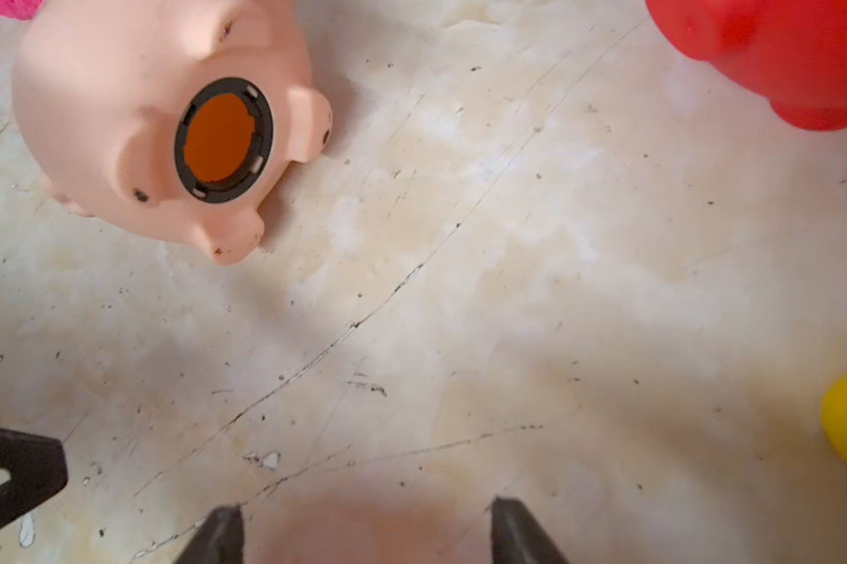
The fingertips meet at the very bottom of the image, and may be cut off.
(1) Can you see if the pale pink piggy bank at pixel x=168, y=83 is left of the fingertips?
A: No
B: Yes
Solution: B
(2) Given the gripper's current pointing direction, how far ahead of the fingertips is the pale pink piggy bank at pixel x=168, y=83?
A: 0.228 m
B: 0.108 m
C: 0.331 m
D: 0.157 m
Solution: B
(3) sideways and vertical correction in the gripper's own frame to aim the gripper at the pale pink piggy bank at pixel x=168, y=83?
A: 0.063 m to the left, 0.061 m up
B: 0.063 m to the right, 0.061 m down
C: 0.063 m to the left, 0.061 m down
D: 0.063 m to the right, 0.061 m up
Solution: A
